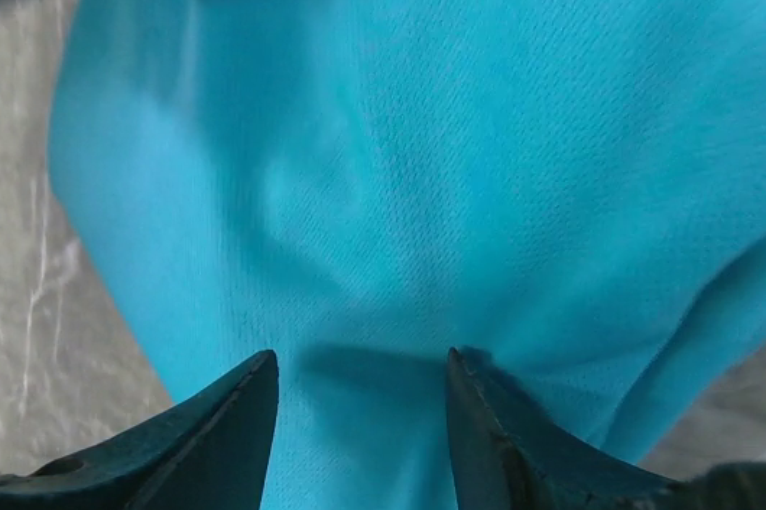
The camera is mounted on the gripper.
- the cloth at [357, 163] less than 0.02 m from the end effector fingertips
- No
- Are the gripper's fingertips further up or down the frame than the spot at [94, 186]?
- Down
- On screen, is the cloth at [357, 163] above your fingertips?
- Yes
